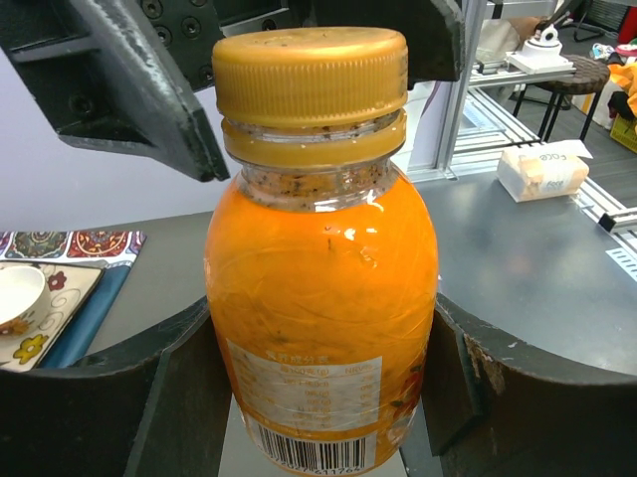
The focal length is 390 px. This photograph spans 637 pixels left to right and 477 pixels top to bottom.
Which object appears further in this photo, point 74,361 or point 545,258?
point 545,258

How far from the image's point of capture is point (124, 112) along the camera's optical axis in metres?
0.090

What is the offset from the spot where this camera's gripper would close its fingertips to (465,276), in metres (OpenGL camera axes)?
(0.239, -0.045, -0.508)

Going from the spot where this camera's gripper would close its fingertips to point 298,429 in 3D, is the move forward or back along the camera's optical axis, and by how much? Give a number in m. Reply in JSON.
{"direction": "back", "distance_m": 0.051}

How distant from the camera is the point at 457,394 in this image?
3.60 inches

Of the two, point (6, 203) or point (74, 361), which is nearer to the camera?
point (74, 361)

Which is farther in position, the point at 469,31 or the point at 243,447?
the point at 469,31

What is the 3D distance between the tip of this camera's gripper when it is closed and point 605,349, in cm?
58.6

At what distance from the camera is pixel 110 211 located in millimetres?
789

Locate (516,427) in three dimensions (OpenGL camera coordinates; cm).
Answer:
(3.2, -3.1, -6.3)

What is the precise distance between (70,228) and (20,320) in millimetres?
303

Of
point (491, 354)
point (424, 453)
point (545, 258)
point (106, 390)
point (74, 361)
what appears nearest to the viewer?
point (106, 390)

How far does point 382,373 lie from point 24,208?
89.8 centimetres

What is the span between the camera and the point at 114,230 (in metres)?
0.780

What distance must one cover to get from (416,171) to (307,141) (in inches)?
33.59

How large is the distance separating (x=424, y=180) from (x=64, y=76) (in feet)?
2.689

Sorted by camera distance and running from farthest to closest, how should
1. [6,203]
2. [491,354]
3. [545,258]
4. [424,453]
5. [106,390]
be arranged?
[6,203] > [545,258] > [424,453] > [491,354] > [106,390]

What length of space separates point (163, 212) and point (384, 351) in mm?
808

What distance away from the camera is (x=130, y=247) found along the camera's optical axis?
2.373ft

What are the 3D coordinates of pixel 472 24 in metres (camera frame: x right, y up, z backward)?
(0.268, 0.387, -0.694)

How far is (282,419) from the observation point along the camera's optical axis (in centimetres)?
9.7

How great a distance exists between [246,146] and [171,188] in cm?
77.0

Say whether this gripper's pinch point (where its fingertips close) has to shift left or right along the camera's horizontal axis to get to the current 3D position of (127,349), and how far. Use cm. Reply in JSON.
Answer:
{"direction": "left", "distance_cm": 4.3}

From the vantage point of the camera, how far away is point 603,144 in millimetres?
2413

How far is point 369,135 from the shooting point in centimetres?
7.1

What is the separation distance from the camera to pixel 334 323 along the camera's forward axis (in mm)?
80

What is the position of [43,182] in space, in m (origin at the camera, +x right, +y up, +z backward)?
(-0.528, 0.107, -0.724)
